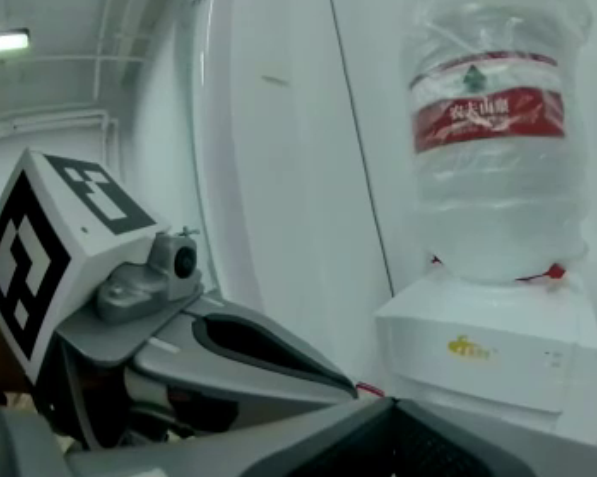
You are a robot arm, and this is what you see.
Q: Does this frame include the dispenser?
A: Yes
